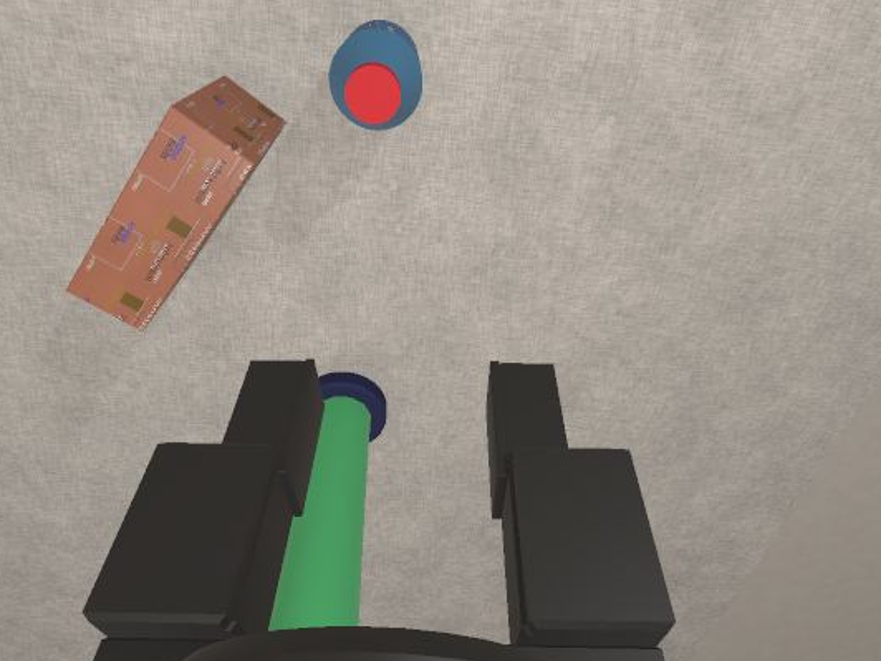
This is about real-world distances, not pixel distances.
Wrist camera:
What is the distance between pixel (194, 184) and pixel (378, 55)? about 5 inches
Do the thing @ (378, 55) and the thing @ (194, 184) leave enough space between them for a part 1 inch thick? yes
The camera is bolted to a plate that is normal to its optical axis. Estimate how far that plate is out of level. about 33°
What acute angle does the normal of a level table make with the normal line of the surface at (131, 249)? about 0°
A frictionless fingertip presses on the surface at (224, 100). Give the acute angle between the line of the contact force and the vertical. about 90°
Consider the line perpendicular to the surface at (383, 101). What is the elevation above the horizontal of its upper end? about 90°
